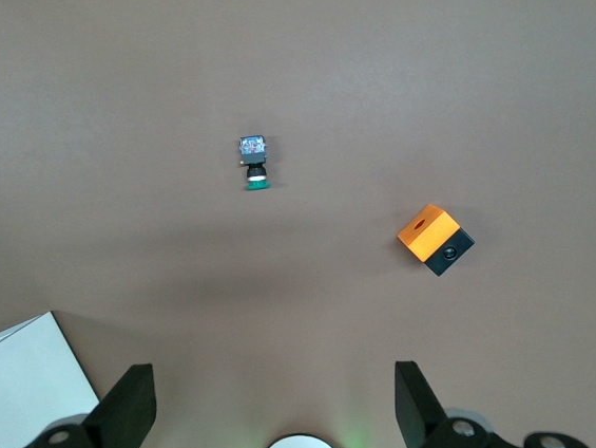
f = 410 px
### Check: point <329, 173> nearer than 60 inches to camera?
Yep

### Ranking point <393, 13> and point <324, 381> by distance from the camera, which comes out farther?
Point <324, 381>

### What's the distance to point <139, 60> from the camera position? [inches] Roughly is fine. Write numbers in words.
Twenty-four inches

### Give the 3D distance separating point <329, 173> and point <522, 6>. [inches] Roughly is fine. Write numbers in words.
Fourteen inches

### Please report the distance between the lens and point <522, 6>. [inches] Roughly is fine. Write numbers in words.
Twenty-two inches

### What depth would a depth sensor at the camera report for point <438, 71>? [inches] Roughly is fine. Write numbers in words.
Twenty-three inches

